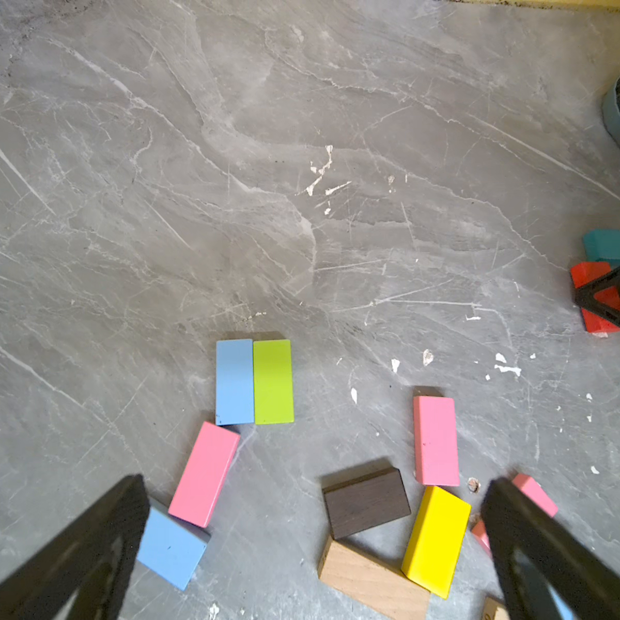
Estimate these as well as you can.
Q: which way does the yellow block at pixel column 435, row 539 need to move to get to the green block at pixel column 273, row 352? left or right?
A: Left.
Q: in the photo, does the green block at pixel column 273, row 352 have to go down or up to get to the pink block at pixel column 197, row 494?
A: Down.
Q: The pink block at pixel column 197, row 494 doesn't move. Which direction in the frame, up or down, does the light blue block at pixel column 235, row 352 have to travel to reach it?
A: Down.
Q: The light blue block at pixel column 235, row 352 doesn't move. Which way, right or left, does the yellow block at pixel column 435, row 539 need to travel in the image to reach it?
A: Left.
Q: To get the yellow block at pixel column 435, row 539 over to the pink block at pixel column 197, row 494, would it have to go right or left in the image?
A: Left.
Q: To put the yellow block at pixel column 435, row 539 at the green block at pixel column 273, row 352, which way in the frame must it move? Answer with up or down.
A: Up.
